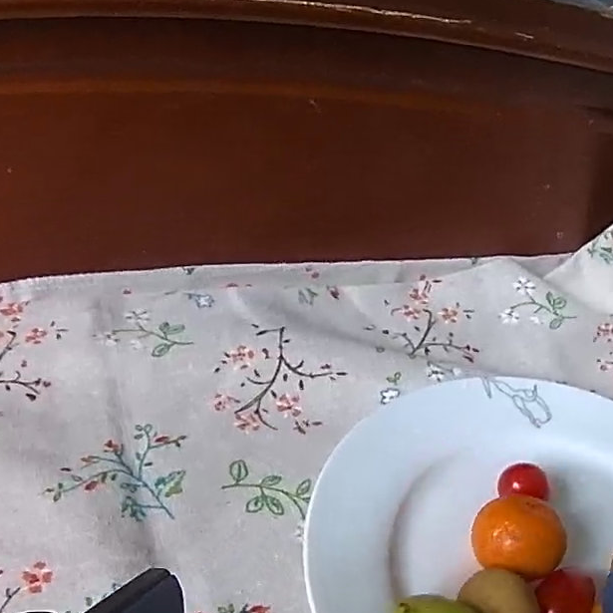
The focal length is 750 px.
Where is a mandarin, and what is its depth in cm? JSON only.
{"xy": [519, 535], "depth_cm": 24.7}
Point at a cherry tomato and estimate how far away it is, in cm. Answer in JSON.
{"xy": [524, 480], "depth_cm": 28.2}
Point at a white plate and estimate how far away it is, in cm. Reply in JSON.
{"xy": [365, 508], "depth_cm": 26.3}
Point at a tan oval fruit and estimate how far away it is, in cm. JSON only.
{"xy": [499, 605], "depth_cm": 22.5}
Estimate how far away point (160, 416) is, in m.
0.285
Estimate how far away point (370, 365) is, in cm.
32.4
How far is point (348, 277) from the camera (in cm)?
37.4
